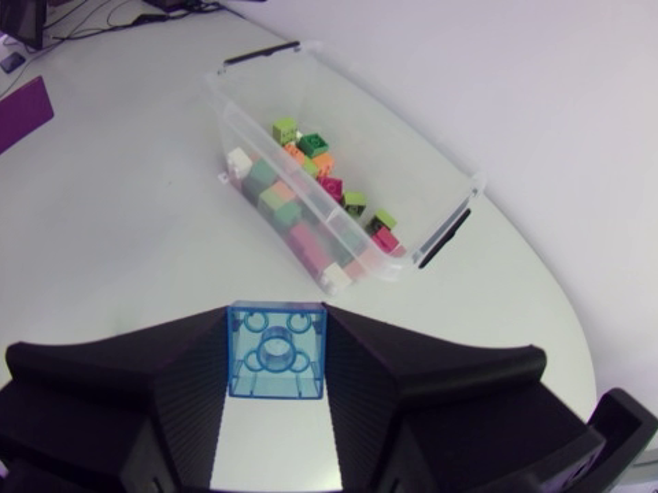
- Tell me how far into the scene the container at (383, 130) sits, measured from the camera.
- About 36.7 centimeters from the camera.
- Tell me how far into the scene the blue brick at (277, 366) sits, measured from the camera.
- About 9.3 centimeters from the camera.
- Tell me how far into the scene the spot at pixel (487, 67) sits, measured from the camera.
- About 41.4 centimeters from the camera.
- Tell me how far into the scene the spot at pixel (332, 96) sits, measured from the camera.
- About 38.6 centimeters from the camera.
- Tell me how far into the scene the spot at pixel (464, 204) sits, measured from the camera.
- About 28.4 centimeters from the camera.
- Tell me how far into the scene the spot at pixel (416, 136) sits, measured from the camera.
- About 33.9 centimeters from the camera.
